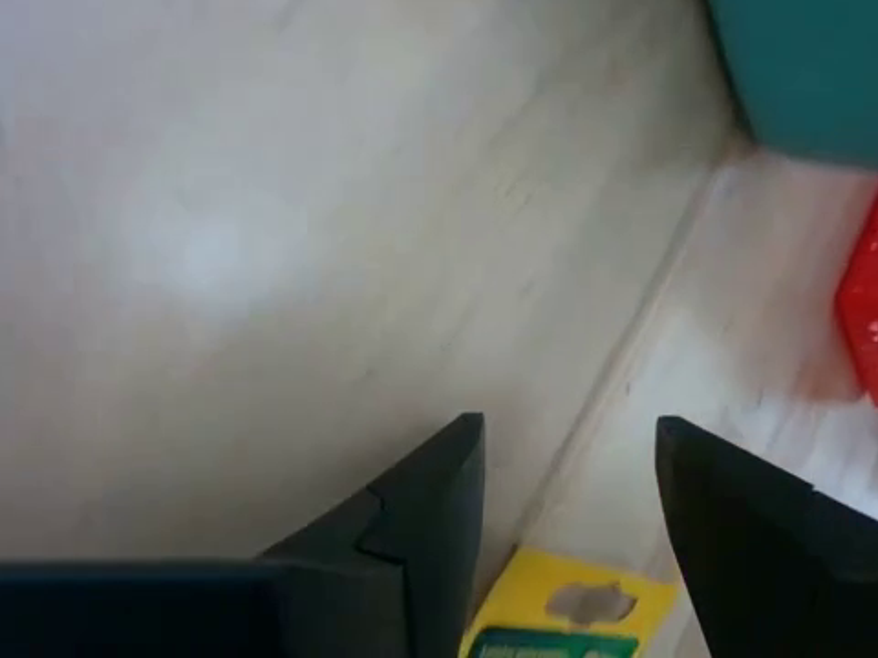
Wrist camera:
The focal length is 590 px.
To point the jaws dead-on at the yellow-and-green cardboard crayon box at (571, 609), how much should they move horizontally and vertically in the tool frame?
Right: 0.3 centimeters; down: 5.7 centimeters.
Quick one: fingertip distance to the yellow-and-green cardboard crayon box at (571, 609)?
Roughly 5.9 centimeters.
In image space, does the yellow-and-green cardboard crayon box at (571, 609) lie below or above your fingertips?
Below.
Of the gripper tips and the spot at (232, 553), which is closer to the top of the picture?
The gripper tips.
